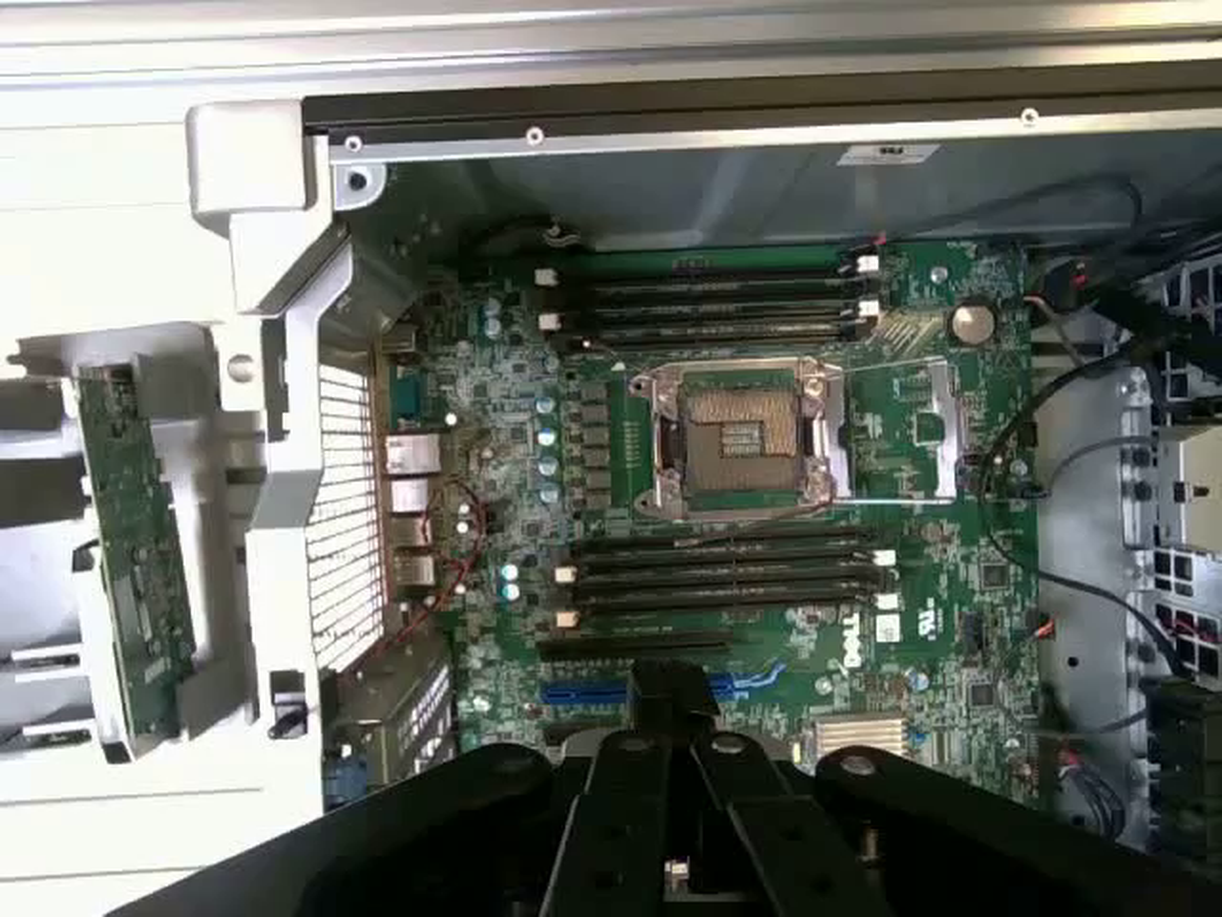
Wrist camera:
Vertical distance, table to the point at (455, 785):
10.4 in.
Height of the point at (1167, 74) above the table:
5.5 in.
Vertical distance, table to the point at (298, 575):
6.1 in.
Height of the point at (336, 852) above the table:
10.9 in.
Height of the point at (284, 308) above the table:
5.6 in.
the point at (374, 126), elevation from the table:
6.2 in.
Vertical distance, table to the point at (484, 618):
0.0 in.
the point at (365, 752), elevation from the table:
4.4 in.
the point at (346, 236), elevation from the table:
5.7 in.
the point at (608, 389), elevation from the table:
0.0 in.
